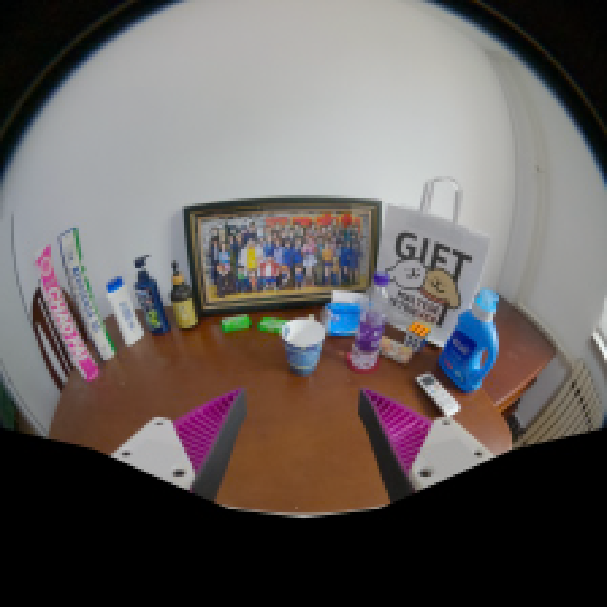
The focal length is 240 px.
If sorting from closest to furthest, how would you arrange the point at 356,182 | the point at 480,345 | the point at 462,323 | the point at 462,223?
the point at 480,345 → the point at 462,323 → the point at 356,182 → the point at 462,223

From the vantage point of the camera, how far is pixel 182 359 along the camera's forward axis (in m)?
0.543

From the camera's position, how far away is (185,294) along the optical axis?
0.595m

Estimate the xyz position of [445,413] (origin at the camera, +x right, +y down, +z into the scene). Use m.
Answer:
(0.302, 0.238, 0.398)

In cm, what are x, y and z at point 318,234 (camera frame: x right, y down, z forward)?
(4.1, -20.6, 69.9)

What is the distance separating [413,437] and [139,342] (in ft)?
2.416

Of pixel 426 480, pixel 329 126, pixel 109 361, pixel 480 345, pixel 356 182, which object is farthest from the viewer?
pixel 356 182

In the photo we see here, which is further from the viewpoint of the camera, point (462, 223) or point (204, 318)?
point (462, 223)

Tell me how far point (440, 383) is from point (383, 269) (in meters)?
0.351

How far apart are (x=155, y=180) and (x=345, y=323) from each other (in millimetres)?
721

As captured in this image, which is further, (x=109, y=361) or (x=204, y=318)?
(x=204, y=318)

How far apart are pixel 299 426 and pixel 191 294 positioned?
45.4cm

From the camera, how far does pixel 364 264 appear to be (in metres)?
0.769

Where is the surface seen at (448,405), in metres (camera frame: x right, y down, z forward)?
(0.315, 0.226, 0.412)

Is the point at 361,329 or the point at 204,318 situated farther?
the point at 204,318

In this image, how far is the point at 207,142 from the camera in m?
0.526

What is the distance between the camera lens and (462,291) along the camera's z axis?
0.499 m

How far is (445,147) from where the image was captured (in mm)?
652

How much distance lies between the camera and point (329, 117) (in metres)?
0.558

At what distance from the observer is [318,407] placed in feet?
1.471

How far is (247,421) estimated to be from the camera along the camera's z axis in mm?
413

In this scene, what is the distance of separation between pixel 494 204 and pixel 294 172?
40.23 inches

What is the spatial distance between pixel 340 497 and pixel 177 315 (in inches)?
23.60
